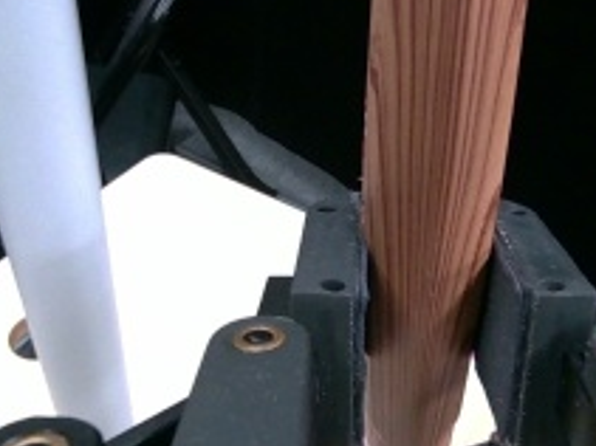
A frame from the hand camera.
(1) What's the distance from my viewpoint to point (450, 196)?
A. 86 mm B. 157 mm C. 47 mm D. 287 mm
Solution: A
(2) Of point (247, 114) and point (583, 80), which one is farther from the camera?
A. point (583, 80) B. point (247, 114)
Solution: B
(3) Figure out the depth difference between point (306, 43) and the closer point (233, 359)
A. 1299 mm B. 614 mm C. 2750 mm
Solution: A
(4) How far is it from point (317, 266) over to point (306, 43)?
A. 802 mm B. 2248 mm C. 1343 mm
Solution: C
